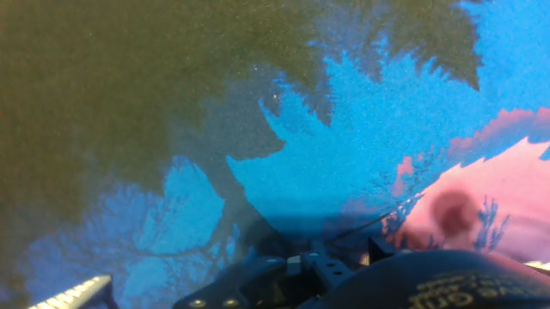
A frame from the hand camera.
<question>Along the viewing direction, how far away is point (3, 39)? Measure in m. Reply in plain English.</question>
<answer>I'd estimate 0.199 meters.</answer>
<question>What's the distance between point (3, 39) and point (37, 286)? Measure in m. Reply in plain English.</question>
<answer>It's about 0.130 meters.</answer>
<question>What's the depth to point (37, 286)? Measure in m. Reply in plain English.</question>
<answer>Maybe 0.206 meters.</answer>
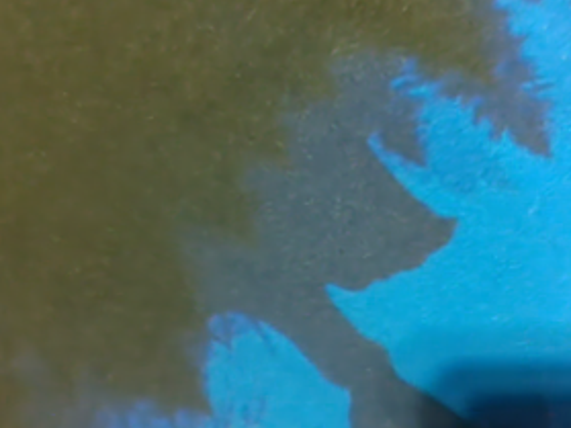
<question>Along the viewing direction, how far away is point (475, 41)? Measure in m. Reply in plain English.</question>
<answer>I'd estimate 0.226 meters.</answer>
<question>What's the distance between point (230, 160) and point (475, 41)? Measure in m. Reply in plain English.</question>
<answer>It's about 0.068 meters.</answer>
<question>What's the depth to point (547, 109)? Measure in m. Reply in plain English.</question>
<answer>Maybe 0.224 meters.</answer>
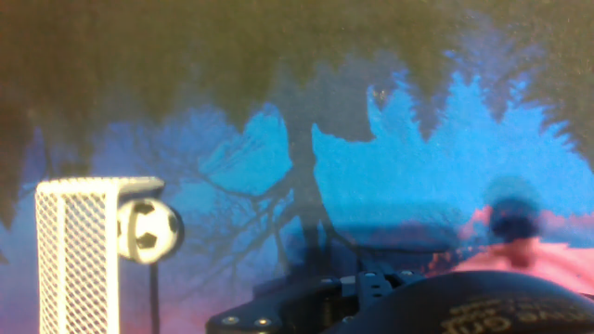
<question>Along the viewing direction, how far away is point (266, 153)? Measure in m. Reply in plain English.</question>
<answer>I'd estimate 0.243 meters.</answer>
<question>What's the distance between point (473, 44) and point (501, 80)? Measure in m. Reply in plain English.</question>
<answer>It's about 0.025 meters.</answer>
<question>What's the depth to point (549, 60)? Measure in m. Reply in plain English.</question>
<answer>Maybe 0.228 meters.</answer>
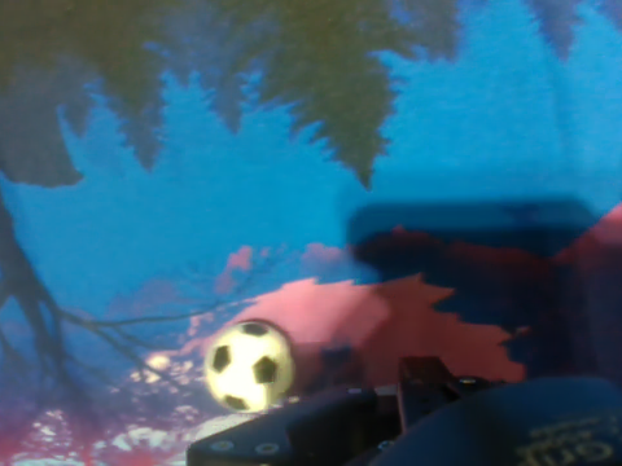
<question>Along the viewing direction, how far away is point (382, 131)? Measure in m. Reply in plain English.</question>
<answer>I'd estimate 0.224 meters.</answer>
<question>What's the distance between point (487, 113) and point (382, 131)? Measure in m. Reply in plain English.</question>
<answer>It's about 0.040 meters.</answer>
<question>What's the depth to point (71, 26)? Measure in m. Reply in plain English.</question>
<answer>Maybe 0.229 meters.</answer>
